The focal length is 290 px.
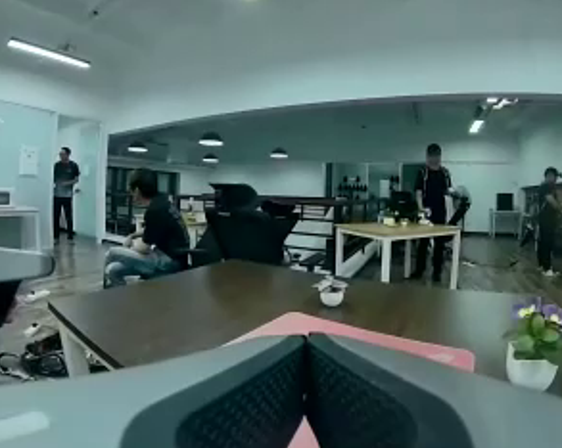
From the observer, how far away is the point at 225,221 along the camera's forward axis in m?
1.601

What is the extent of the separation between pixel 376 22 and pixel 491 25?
127.0 centimetres

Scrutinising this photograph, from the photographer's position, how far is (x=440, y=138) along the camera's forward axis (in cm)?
463.4

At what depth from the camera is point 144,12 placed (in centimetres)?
338.8

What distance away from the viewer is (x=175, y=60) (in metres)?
4.135

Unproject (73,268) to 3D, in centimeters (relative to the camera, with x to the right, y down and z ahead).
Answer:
(-272.9, 64.2, 341.4)

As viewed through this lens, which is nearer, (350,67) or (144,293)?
(144,293)

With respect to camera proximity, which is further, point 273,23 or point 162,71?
point 162,71

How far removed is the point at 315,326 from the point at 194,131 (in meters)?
5.522

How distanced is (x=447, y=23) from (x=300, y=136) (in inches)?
136.84

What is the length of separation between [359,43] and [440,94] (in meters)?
1.098

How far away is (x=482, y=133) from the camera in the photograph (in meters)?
4.322

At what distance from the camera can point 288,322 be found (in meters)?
0.684

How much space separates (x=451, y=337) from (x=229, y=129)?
19.854 ft

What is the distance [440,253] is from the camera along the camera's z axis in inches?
137.68

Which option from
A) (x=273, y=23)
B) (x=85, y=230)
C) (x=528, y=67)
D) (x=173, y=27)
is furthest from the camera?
(x=85, y=230)

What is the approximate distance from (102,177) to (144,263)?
163.81 inches

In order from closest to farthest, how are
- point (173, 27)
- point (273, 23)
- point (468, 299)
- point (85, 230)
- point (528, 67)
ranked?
1. point (468, 299)
2. point (528, 67)
3. point (273, 23)
4. point (173, 27)
5. point (85, 230)

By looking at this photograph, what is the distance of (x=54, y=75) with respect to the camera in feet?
12.787

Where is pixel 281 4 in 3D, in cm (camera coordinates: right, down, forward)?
(-5.2, -284.4, 310.9)

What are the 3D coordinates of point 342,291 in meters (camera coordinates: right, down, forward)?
(0.168, 0.191, 0.780)

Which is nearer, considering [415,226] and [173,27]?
[415,226]

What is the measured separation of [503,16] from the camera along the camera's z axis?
1.988m
